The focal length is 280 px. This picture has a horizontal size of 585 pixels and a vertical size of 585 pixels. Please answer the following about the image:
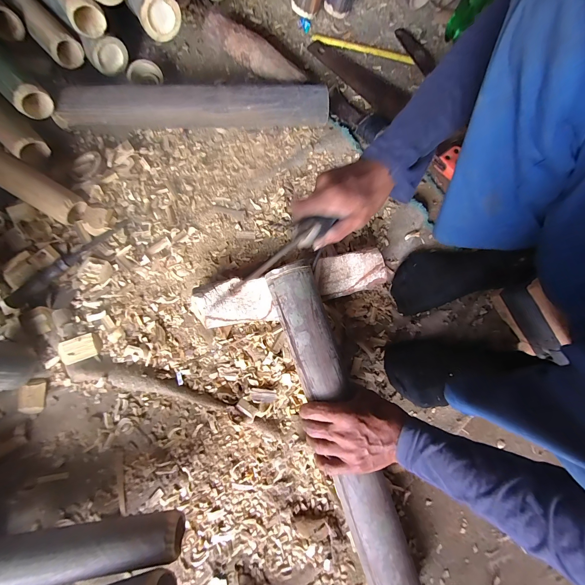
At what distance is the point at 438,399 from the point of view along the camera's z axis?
1.559 ft

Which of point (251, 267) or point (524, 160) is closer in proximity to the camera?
point (524, 160)

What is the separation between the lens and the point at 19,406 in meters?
0.455

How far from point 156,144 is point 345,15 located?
538mm

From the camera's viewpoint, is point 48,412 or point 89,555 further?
point 48,412

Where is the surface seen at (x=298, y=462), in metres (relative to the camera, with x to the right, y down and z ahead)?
(0.010, 0.281, 0.466)

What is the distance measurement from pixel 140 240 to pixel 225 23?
474 millimetres

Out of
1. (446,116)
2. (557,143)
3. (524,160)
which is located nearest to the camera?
(557,143)

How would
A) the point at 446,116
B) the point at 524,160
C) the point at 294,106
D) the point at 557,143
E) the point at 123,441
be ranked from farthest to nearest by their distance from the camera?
1. the point at 294,106
2. the point at 123,441
3. the point at 446,116
4. the point at 524,160
5. the point at 557,143

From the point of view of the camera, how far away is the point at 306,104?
0.549 metres

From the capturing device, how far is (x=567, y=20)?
0.628 feet

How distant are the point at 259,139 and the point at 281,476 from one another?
25.03 inches

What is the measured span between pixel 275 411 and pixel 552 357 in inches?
18.32

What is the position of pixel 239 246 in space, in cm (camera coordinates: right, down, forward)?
(-10.3, -8.9, 54.6)

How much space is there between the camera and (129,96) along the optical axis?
0.507 metres

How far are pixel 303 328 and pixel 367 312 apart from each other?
0.559 feet

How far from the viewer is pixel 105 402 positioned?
18.69 inches

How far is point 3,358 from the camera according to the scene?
0.418 m

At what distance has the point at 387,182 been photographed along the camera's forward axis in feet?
1.159

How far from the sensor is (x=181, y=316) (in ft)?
1.678

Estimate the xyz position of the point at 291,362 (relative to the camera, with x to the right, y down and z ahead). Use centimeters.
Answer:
(-0.2, 12.3, 49.5)

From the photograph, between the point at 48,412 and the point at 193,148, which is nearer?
the point at 48,412

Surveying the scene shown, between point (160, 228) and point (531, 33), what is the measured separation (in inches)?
21.49
